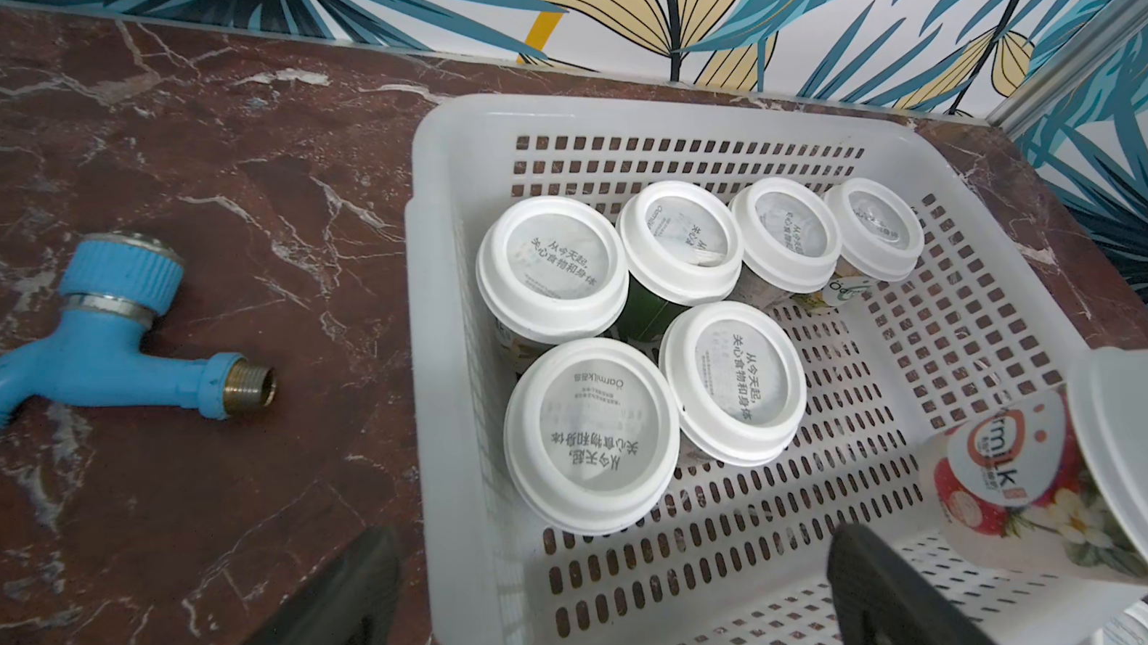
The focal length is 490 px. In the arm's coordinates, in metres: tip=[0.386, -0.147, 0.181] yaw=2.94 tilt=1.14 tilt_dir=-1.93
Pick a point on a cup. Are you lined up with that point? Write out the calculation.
Cup: at (1035, 485)
Spot straight below the gripper: (495, 612)
Error right in the image ~ 0.152 m
Error up in the image ~ 0.027 m
Image right, in the arm's axes = (cos(yaw), sin(yaw)) = (cos(2.94), sin(2.94)) = (-0.980, 0.200)
Image up, in the arm's axes = (-sin(yaw), cos(yaw)) = (-0.200, -0.980)
Move = error right * image right + error up * image up = 0.152 * (-0.980, 0.200) + 0.027 * (-0.200, -0.980) = (-0.154, 0.004) m
New position = tip + move = (0.386, -0.147) + (-0.154, 0.004) = (0.232, -0.143) m
Distance to move = sqrt((-0.154)**2 + 0.004**2) = 0.154 m
Lined up (within 0.02 m)? 0.154 >= 0.02, so no
